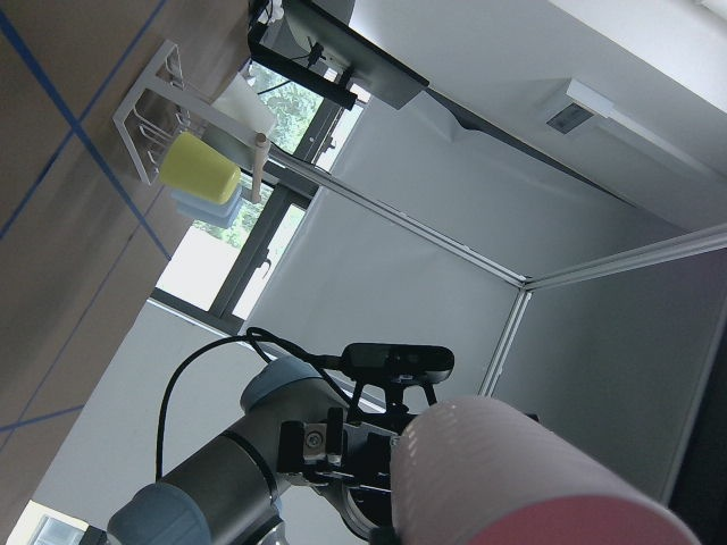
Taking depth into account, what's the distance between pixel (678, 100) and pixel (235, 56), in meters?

Close to 2.084 m.

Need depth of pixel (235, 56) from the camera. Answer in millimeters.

It's about 1031 mm away.

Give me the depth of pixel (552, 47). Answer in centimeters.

Approximately 234.7 cm.

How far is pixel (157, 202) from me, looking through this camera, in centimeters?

It's 102.6 cm away.

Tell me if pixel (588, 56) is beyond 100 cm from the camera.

yes

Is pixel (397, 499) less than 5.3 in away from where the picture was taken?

no

